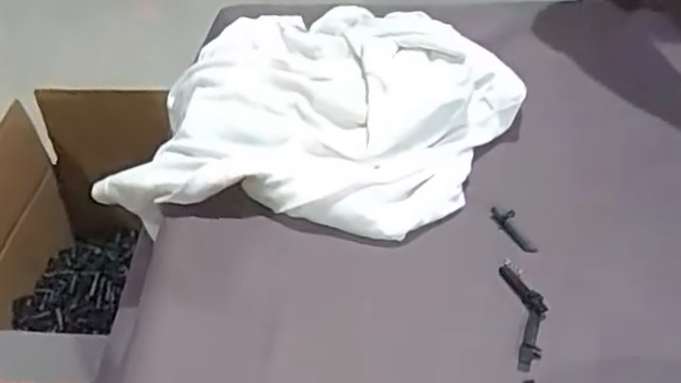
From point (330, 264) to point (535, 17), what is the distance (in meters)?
0.296

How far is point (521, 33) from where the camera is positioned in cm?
54.6

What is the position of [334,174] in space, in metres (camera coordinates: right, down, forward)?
(-0.004, -0.010, 0.412)

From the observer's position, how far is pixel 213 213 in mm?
418

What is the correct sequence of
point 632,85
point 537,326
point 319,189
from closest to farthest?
1. point 537,326
2. point 319,189
3. point 632,85

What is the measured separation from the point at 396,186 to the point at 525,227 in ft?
0.253

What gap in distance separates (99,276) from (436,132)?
0.569 metres

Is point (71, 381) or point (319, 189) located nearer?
point (319, 189)

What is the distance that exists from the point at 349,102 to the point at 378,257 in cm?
10.4

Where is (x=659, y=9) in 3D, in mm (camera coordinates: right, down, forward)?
(250, -142, 546)

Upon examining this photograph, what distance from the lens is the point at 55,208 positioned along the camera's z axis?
0.934 m

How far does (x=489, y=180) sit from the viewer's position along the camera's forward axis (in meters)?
0.430

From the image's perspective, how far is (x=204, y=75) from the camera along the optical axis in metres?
0.477

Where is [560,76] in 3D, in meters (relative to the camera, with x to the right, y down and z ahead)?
(0.159, -0.082, 0.501)

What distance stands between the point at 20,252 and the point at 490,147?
26.52 inches

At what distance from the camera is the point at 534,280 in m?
0.369

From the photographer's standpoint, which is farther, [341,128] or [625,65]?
[625,65]

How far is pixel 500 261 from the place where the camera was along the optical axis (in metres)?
0.381

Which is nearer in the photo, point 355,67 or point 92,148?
point 355,67

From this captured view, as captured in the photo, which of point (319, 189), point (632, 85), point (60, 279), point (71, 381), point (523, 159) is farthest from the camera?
point (60, 279)

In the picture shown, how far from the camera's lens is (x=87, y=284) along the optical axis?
0.844m

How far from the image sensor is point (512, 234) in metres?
0.393

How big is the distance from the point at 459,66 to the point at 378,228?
0.387ft
